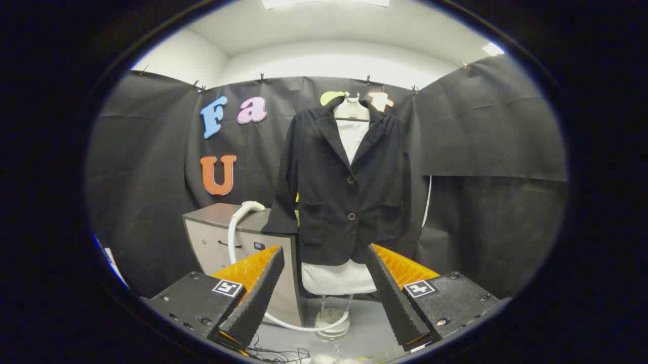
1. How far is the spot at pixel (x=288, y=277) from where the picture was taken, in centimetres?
The depth is 52.0 cm.
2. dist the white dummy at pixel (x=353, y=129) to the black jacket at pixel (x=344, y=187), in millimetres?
That's roughly 227 mm.
